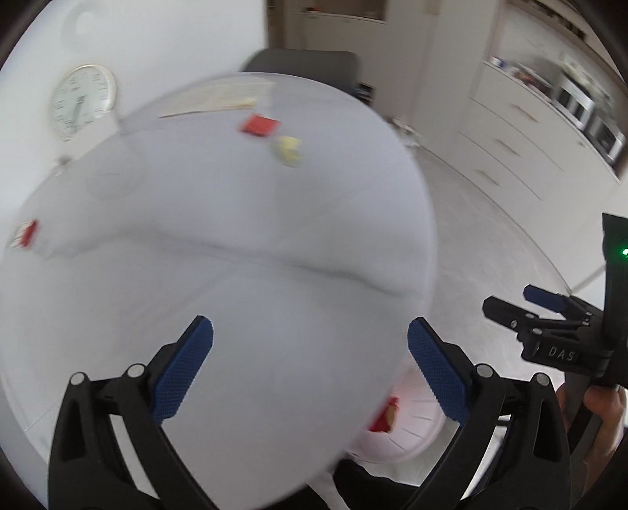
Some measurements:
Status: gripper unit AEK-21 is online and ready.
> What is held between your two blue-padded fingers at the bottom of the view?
Nothing
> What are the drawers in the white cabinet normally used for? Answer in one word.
Storage
> Is the distance from the camera to the crumpled yellow scrap near (289, 149) greater than the distance to the point at (366, 379)? Write 1 for yes and 0 for no.
1
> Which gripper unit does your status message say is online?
AEK-21
> I'd like to know the distance between the white round table near (220, 235) and the red wrapper near (259, 126).
259 millimetres.
> How far off is the red wrapper near (259, 126) from whoever took this picture?
425 millimetres.
> Along the viewing direction, how far away is the white round table near (220, 235)?
309 millimetres.
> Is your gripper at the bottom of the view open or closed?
Open
